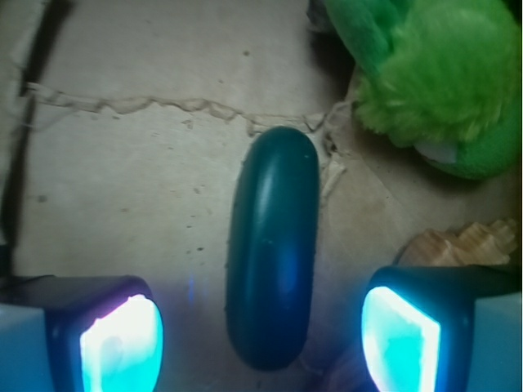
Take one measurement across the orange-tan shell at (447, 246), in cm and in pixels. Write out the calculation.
True size ≈ 3.2 cm
Opposite edges: (403, 250), (516, 241)
Size in pixels = sqrt((516 - 403)^2 + (250 - 241)^2) = 113 px
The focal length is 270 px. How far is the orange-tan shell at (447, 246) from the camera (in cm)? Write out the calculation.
Distance = focal length * true size / size in pixels = 270 * 3.2 / 113 = 7.6 cm
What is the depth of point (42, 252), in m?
0.09
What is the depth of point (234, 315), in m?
0.08
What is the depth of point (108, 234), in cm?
9.0
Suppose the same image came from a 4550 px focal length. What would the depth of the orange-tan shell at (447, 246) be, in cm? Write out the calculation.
Distance = focal length * true size / size in pixels = 4550 * 3.2 / 113 = 128.8 cm
